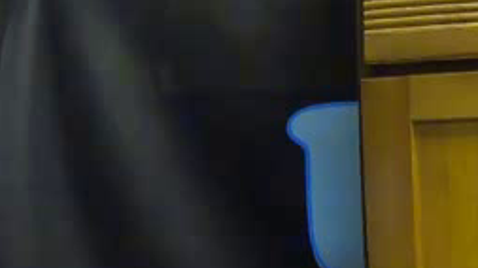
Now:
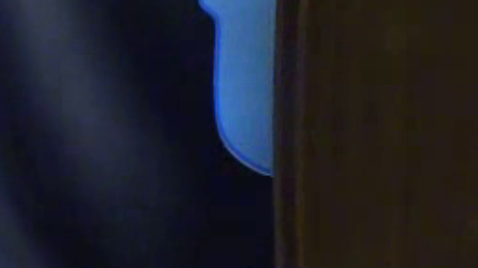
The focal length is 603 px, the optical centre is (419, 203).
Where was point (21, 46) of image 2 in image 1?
[121, 170]
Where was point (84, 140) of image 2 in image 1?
[188, 259]
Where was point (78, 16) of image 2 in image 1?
[174, 141]
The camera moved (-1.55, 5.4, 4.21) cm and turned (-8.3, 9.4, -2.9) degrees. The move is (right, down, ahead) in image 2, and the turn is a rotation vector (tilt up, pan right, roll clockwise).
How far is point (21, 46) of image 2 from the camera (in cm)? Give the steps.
Same point in image 1: (121, 170)
Lens distortion: too large to triangulate
Estimated depth ≈ 70.3 cm
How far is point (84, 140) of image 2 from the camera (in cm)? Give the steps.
Same point in image 1: (188, 259)
Lens distortion: too large to triangulate
Estimated depth ≈ 75.2 cm
